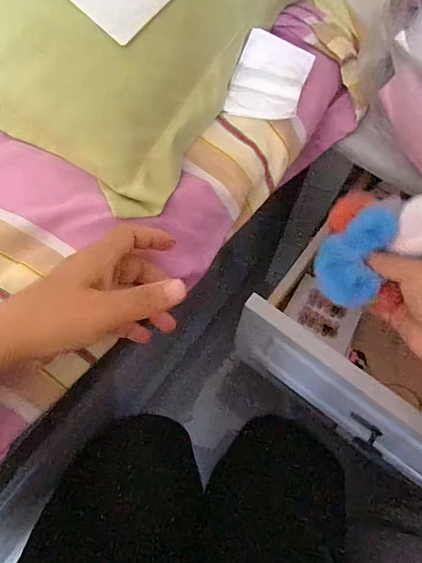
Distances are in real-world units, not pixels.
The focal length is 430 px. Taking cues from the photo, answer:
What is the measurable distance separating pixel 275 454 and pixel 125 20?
20.36 inches

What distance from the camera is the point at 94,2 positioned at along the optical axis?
0.317m

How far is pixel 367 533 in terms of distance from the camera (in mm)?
507

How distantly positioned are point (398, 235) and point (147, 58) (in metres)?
0.258

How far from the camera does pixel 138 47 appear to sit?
0.322 meters

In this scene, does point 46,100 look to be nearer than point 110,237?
No

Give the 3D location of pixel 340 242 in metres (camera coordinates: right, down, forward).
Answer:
(0.115, -0.036, 0.391)

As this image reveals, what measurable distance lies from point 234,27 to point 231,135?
0.291 ft

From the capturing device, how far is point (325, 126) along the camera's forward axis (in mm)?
445

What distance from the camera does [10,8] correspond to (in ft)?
1.068

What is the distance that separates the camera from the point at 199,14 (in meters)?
0.333

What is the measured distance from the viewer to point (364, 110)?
0.424 meters

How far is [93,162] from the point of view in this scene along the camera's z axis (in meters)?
0.332

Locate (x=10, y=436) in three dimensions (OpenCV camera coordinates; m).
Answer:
(-0.141, 0.108, 0.297)

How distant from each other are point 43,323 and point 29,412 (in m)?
0.099

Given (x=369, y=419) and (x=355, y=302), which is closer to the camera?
(x=355, y=302)

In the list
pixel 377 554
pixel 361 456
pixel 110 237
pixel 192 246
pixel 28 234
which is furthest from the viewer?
pixel 361 456

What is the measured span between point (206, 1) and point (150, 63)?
0.227ft

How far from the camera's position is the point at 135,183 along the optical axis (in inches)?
13.38

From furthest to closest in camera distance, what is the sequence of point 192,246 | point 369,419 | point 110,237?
point 369,419 > point 192,246 > point 110,237

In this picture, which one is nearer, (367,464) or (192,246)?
(192,246)

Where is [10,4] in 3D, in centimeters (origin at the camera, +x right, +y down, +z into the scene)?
(-16.2, -22.3, 32.5)

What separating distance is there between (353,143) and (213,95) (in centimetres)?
16.7
